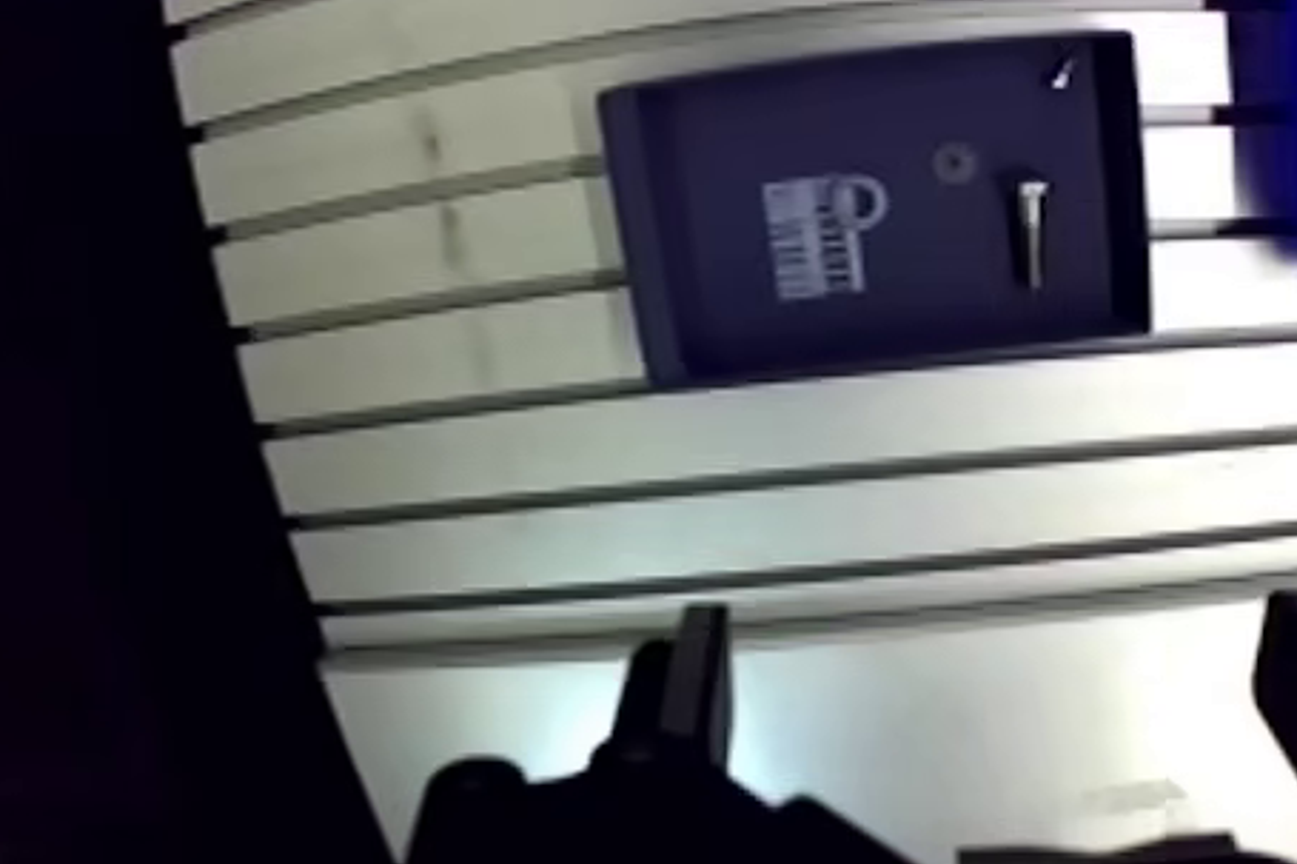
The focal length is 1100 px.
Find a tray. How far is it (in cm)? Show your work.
Location: (651, 263)
Edges: (620, 238), (1141, 180)
Size in pixels = √((1141 − 620)² + (238 − 180)²) = 524 px
Real size ≈ 21.1 cm
Distance from the camera = focal length × real size / size in pixels = 1100 × 21.1 / 524 = 44.3 cm
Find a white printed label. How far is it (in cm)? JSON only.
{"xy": [816, 232], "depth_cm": 44.1}
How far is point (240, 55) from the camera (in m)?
0.414
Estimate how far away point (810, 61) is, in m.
0.395
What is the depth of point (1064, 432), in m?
0.482
